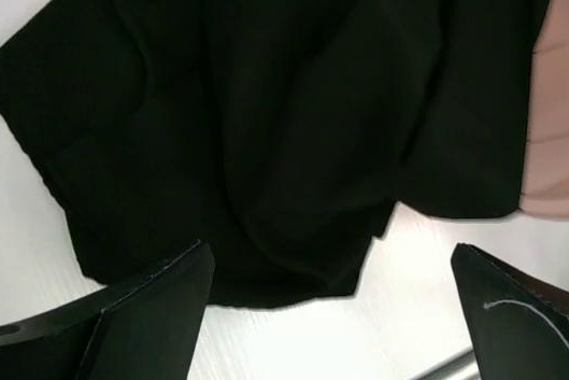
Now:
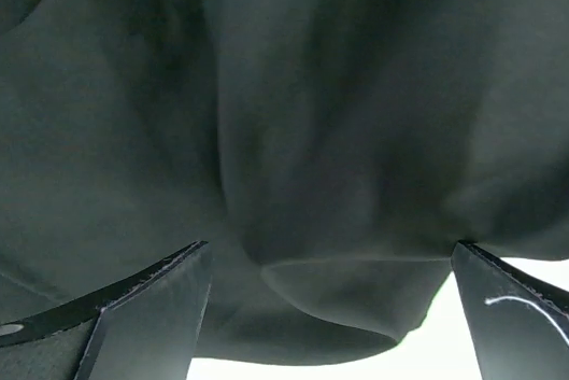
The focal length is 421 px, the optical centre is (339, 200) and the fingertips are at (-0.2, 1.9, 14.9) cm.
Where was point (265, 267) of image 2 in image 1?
[248, 215]
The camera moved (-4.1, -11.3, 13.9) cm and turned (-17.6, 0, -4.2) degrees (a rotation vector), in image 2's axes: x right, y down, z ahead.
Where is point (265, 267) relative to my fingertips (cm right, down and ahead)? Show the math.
Same point in image 1: (248, 215)
Lens distortion: small
With the camera's turn undone = (248, 215) rotated by (17.6, 0, 4.2) degrees = (248, 76)
Disparity in y = 76 - 267 = -191 px
Pixels from centre = 76 - 200 = -124 px
Depth = (focal length * move down - pixels from centre * move ahead) / disparity = (421 * (-11.3) - (-124) * 13.9) / (-191) = (-4757.3 - (-1723.6)) / (-191) = -3033.7 / (-191) = 15.9 cm
Right of the camera = (x - centre x) * depth / focal length = (265 - 339) * 15.9 / 421 = -2.8 cm
Down from the camera = (y - centre y) * depth / focal length = (267 - 200) * 15.9 / 421 = 2.5 cm
From the fingertips = (right, down, depth) - fingertips = (-2.8, 2.5, 15.9) - (-0.2, 1.9, 14.9) = (-2.6, 0.6, 1.0) cm
If I closed now, would that point be between the fingertips? maybe
